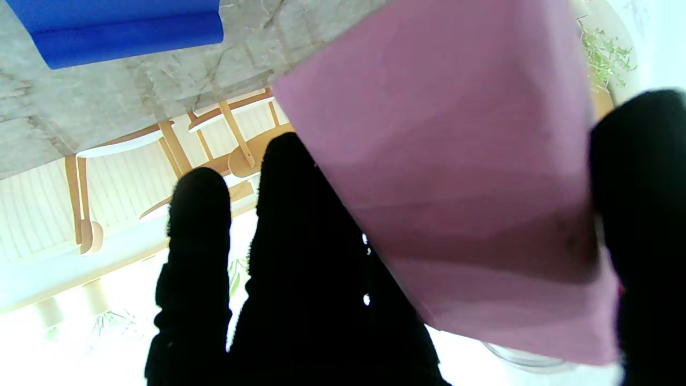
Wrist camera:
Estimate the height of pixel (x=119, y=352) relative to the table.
28.5cm
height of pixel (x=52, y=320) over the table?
20.8cm
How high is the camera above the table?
14.0cm
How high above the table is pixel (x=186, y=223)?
14.4cm
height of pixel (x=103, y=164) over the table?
2.7cm
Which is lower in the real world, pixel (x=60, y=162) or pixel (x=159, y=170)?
Pixel (x=60, y=162)
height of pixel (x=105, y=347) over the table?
27.1cm
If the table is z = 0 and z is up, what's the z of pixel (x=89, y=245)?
13.2cm
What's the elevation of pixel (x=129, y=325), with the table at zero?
25.8cm
